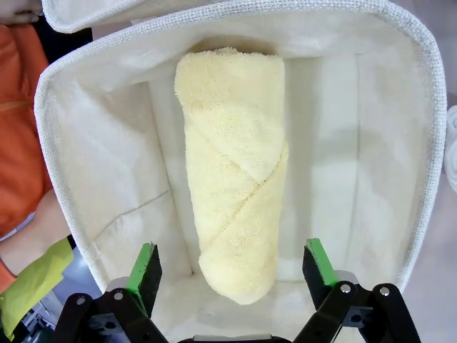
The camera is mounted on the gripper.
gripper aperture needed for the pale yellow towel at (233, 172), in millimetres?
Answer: 77 millimetres
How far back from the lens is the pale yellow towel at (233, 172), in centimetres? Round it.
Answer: 18 centimetres
